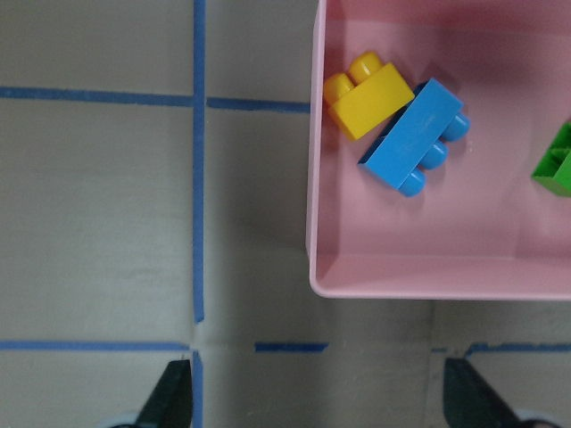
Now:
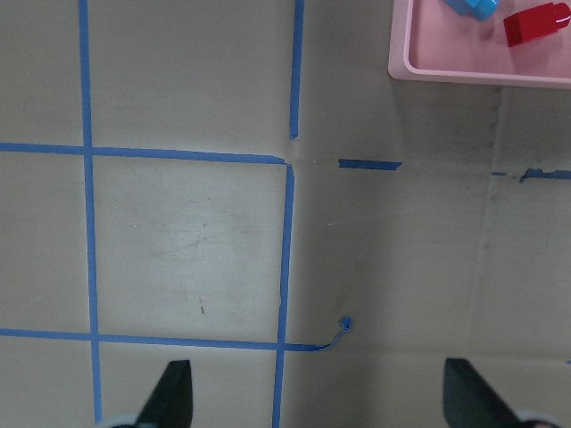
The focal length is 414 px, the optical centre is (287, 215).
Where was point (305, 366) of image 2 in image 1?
out of view
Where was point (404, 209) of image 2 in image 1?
[335, 393]
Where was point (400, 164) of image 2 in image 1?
[326, 345]
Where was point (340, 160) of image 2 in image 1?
[256, 345]
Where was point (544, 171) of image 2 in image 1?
[490, 345]
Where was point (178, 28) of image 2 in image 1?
[53, 203]
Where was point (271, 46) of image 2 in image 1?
[168, 221]
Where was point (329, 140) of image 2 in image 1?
[243, 322]
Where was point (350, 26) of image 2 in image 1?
[260, 196]
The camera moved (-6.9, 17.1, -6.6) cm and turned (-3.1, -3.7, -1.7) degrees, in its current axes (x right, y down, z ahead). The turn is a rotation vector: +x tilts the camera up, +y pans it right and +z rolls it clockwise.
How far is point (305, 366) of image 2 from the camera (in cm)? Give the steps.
In image 1: out of view, so can't triangulate
Estimated depth: about 53.9 cm
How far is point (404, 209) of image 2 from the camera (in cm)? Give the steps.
In image 1: (335, 393)
Lens distortion: small
Without the rotation = (335, 393) rotated by (3.1, 3.7, 1.7) degrees = (356, 370)
Parallax in y = 370 - 209 = 161 px
Pixels from centre = 370 - 215 = 155 px
Depth = (focal length * move down - pixels from centre * move ahead) / parallax = (414 * 17.1 - 155 * (-6.6)) / 161 = (7079.4 - (-1023)) / 161 = 8102.4 / 161 = 50.3 cm
